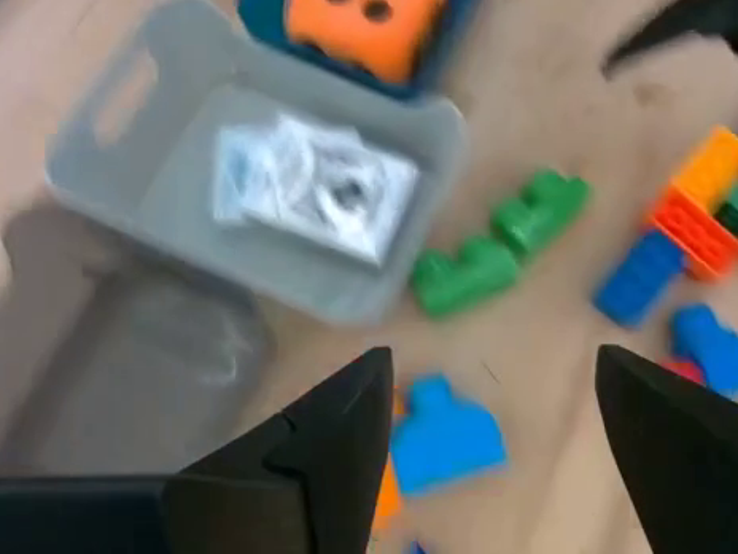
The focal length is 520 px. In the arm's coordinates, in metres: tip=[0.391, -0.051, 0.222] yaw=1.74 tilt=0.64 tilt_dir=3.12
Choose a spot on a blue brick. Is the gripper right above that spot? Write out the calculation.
Blue brick: pixel (447, 435)
Spot straight below the gripper: (413, 400)
Error right in the image ≈ 0.019 m
Error up in the image ≈ -0.018 m
Image right, in the arm's axes = (cos(yaw), sin(yaw)) = (cos(1.74), sin(1.74)) = (-0.168, 0.986)
Image up, in the arm's axes = (-sin(yaw), cos(yaw)) = (-0.986, -0.168)
Move = error right * image right + error up * image up = 0.019 * (-0.168, 0.986) + (-0.018) * (-0.986, -0.168) = (0.015, 0.022) m
Target = tip + move = (0.391, -0.051) + (0.015, 0.022) = (0.406, -0.029) m
Distance to move = sqrt(0.015^2 + 0.022^2) = 0.027 m
Lined up (within 0.02 m)? 0.027 >= 0.02, so no
